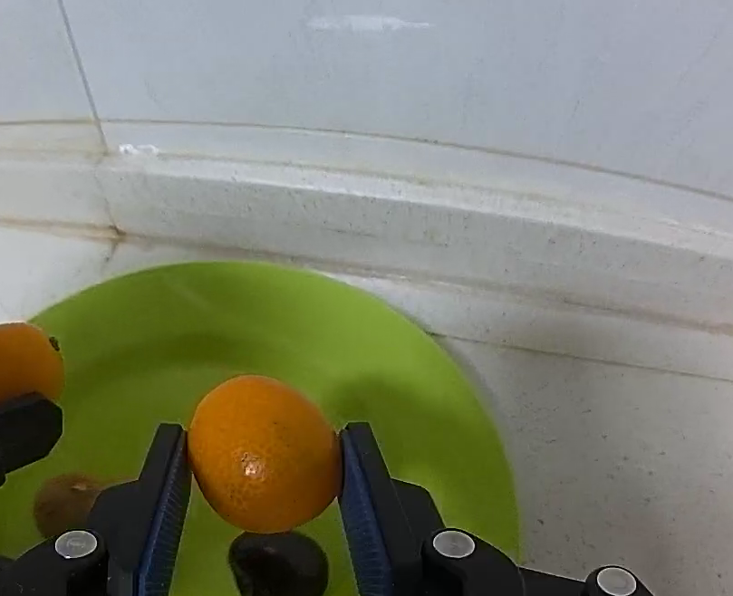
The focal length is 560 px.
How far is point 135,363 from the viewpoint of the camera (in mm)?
207

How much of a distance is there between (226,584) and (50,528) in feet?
0.195

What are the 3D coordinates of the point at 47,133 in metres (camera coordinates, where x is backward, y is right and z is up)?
(-0.247, -0.163, 0.087)

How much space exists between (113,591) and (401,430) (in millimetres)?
130

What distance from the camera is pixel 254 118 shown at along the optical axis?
0.733 ft

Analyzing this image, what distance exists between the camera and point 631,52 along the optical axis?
0.171 meters

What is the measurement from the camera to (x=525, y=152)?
0.212 meters

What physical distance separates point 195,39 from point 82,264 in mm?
132

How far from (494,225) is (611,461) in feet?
0.343

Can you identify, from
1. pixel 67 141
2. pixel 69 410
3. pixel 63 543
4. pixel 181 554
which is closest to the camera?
pixel 63 543

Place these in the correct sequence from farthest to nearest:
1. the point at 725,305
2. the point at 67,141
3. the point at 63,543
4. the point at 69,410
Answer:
the point at 67,141 > the point at 725,305 > the point at 69,410 > the point at 63,543

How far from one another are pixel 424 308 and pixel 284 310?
0.204 ft

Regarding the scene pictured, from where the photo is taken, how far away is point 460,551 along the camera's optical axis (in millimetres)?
77

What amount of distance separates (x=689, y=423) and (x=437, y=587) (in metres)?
0.181

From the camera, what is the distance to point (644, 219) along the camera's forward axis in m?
0.214

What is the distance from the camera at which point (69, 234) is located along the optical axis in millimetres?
274

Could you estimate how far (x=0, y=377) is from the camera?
0.122 metres

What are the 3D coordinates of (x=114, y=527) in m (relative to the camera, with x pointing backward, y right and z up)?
(-0.076, -0.038, -0.037)

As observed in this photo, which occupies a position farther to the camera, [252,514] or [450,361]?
[450,361]

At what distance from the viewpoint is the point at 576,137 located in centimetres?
20.1

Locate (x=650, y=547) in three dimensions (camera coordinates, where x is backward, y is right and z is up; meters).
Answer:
(-0.170, 0.107, -0.088)

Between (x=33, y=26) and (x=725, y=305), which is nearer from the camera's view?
(x=33, y=26)

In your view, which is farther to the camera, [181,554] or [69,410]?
[69,410]
